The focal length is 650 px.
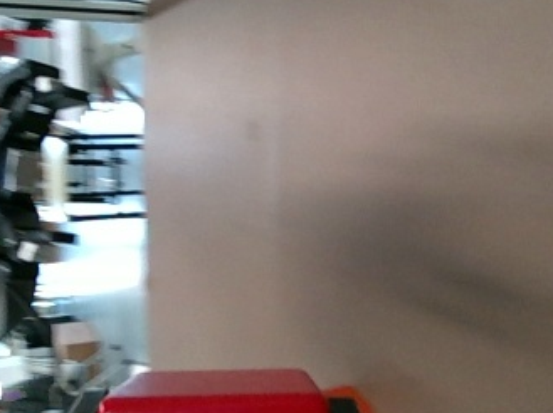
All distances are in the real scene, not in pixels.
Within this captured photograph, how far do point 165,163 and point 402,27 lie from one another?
89.2 cm

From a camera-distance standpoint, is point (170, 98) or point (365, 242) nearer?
point (365, 242)

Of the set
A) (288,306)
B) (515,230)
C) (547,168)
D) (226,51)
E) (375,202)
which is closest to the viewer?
(547,168)

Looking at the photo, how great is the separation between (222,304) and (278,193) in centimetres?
31.2

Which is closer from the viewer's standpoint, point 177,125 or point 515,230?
point 515,230

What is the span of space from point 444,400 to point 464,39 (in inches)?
12.54

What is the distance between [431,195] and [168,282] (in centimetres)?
95.3

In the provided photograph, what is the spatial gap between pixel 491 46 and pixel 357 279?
30.2 centimetres

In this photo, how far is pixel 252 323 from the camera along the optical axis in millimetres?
1003

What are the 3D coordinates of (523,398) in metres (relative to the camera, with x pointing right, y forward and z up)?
(0.189, 0.503, -0.148)

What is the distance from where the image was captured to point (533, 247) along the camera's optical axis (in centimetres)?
48.5

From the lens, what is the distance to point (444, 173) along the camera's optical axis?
0.573 m

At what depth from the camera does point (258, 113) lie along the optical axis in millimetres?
948

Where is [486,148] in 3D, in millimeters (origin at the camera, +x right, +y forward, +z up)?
(169, 525, 47)

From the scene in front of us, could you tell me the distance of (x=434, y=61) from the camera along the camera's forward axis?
1.892 ft

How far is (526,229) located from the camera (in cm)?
49.1

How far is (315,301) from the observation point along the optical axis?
0.815 meters

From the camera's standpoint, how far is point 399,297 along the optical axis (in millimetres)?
648

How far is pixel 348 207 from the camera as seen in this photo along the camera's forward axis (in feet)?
2.392

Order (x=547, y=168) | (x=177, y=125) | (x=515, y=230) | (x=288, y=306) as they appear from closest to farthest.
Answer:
1. (x=547, y=168)
2. (x=515, y=230)
3. (x=288, y=306)
4. (x=177, y=125)

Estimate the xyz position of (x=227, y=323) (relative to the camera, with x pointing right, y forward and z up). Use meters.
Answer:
(-0.083, 1.108, -0.198)

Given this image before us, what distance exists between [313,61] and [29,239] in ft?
1.426

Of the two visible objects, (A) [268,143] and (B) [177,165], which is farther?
(B) [177,165]
